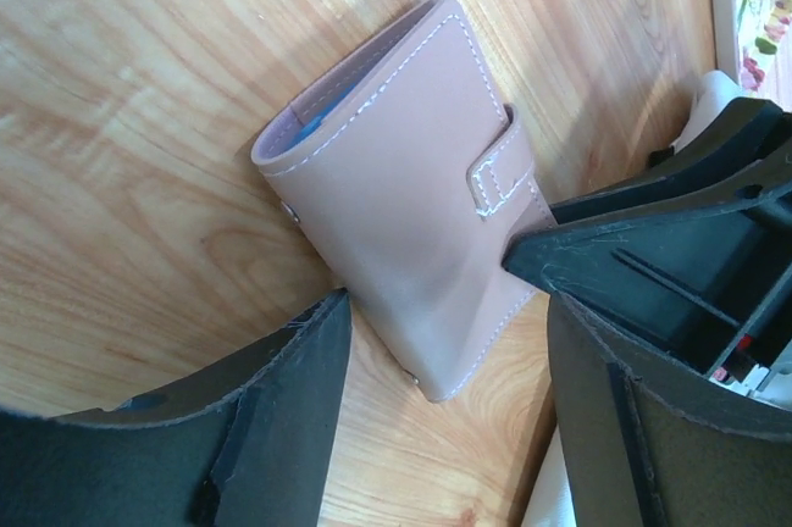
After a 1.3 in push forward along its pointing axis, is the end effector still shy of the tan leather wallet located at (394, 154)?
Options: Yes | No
No
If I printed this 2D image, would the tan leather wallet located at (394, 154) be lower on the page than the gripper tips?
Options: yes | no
no
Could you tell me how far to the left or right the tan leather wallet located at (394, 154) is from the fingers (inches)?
Left 0.5 in.
